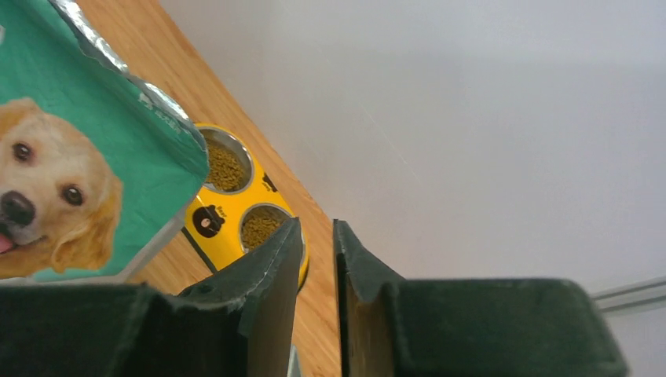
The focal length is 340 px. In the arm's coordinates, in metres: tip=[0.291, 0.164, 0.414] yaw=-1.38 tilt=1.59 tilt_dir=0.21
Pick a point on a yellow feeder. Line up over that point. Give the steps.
Yellow feeder: pixel (223, 211)
Going straight down, the gripper lands: below the picture
Offset right in the picture ≈ 0.078 m
Offset up in the picture ≈ 0.243 m
Picture right, in the arm's axes = (cos(yaw), sin(yaw)) = (cos(-1.38), sin(-1.38)) = (0.190, -0.982)
Picture up, in the arm's axes = (-sin(yaw), cos(yaw)) = (0.982, 0.190)
Move = offset right · picture right + offset up · picture up = 0.078 · (0.190, -0.982) + 0.243 · (0.982, 0.190) = (0.253, -0.030) m
Target = tip + move = (0.291, 0.164) + (0.253, -0.030) = (0.544, 0.134) m
Length of the move = √(0.253² + (-0.030)²) = 0.255 m
Lined up already (within 0.02 m)? 0.255 ≥ 0.02, so no
